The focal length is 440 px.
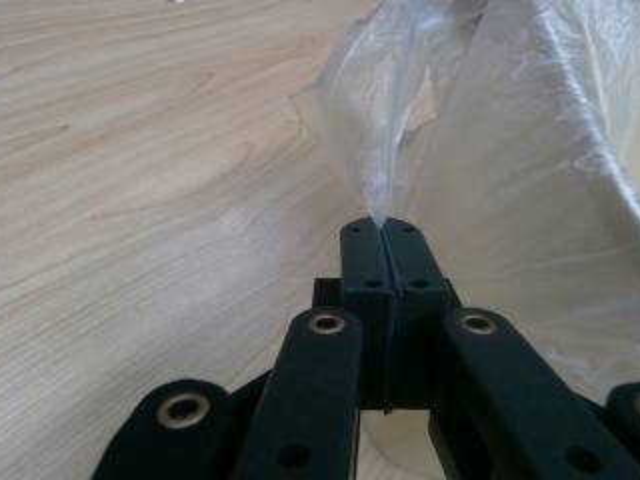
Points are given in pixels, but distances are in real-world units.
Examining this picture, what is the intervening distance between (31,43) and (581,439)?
319 millimetres

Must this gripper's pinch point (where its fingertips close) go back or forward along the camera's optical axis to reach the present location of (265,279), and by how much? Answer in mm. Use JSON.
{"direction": "forward", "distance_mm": 97}

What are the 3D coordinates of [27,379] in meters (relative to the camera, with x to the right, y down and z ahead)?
(-0.105, 0.050, 0.159)

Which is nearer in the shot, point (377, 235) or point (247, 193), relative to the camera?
point (377, 235)

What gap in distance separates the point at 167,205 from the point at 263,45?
17.0cm

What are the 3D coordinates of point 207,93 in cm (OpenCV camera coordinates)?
(-7.1, -9.3, 27.6)

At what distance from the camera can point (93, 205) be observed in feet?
0.679

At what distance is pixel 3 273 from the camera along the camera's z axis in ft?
0.583

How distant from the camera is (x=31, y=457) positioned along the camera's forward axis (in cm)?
14.6

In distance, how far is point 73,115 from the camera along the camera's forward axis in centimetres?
23.5

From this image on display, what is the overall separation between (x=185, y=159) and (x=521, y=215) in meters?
0.172

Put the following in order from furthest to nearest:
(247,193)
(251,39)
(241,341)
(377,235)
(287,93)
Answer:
(251,39) > (287,93) > (247,193) > (241,341) > (377,235)

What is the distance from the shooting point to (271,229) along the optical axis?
0.228 m

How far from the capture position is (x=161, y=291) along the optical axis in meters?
0.192

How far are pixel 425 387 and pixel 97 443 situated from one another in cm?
12.8

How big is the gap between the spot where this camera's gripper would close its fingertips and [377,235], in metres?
0.009

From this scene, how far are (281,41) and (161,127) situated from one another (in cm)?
13.9

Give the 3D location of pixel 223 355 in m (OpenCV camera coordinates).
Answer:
(-0.040, 0.048, 0.183)

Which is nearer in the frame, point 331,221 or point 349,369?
point 349,369

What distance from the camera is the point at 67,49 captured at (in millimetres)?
263

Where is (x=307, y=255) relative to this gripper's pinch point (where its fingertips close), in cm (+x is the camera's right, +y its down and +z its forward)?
(-2.0, 0.0, 11.2)

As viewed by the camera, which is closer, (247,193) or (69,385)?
(69,385)

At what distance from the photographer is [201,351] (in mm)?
182

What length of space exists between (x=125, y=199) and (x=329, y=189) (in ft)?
0.360

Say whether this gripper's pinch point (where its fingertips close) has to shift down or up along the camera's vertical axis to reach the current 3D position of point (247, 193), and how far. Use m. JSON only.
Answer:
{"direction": "up", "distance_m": 0.033}

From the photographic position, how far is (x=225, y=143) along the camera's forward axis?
255 millimetres

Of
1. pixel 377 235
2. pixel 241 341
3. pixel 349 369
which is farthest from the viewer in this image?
pixel 241 341
